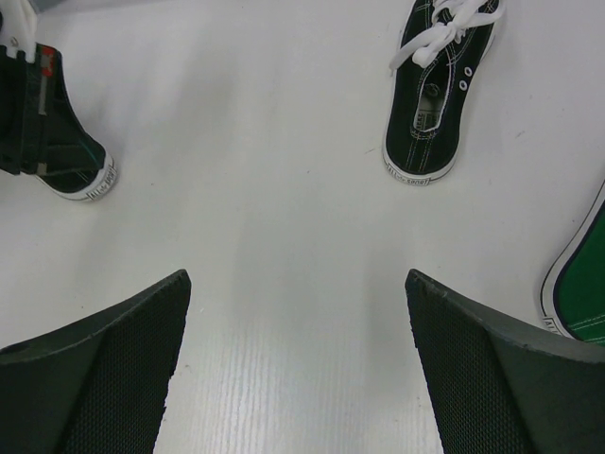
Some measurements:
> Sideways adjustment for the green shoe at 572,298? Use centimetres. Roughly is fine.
Roughly 18 centimetres to the right for the green shoe at 572,298.
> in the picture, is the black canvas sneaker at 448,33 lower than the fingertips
No.
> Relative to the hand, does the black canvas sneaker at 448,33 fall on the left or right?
For the black canvas sneaker at 448,33, it's right.
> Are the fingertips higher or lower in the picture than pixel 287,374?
In the picture, the fingertips appear higher than pixel 287,374.
